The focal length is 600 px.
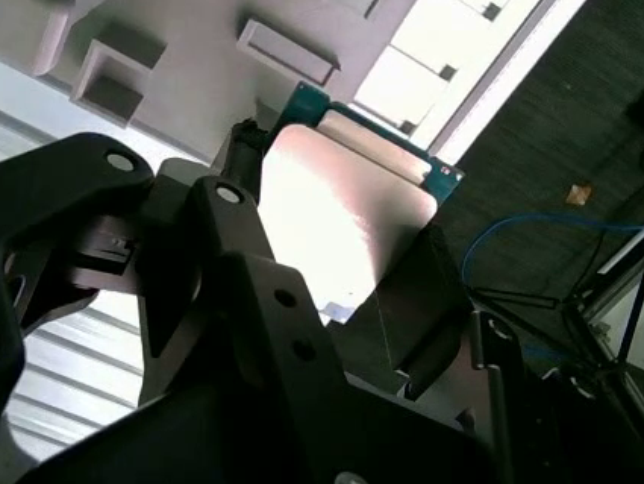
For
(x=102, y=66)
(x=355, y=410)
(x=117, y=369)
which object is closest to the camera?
(x=355, y=410)

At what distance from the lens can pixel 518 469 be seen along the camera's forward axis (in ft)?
0.267

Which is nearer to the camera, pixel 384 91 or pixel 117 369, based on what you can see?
pixel 384 91

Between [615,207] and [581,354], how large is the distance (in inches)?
13.26

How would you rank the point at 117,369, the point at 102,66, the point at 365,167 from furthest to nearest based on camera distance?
1. the point at 117,369
2. the point at 102,66
3. the point at 365,167

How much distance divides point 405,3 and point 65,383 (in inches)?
15.22

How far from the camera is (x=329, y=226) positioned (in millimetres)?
152

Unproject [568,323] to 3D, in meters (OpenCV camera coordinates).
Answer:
(0.539, 0.179, 1.349)

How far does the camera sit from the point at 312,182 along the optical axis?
0.487 ft

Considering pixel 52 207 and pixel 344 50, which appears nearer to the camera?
pixel 52 207

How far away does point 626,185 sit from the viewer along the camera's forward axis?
1.339 m

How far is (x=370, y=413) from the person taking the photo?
8.4 cm

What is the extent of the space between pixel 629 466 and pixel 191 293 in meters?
0.077

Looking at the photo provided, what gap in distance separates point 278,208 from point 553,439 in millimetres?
82

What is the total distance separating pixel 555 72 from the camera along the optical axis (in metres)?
1.203

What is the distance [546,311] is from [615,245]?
0.715 ft

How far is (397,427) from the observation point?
85 millimetres

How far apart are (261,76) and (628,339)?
106.3cm

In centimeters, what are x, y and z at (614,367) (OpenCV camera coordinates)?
(55.1, 23.8, 116.7)

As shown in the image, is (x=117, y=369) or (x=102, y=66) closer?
(x=102, y=66)

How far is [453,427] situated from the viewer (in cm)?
9.4

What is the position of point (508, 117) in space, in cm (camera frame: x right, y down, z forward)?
(37.7, -25.3, 124.9)

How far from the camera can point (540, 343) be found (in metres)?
1.458
